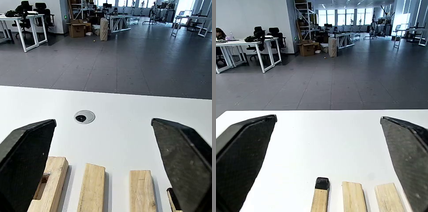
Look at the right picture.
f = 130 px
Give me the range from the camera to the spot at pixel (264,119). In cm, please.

8.6 centimeters

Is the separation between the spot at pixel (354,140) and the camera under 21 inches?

yes

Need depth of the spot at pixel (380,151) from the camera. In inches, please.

12.6 inches

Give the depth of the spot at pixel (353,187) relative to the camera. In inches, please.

9.2 inches

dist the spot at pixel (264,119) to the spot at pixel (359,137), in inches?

12.8 inches

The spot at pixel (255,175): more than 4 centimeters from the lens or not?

yes

